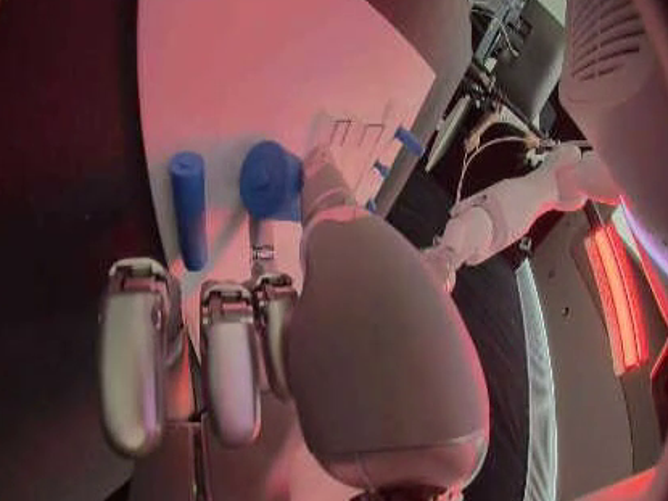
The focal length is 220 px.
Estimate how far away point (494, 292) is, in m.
1.649
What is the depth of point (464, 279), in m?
1.570
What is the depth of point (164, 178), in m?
0.078
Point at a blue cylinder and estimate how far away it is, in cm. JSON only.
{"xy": [187, 207], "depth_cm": 7.7}
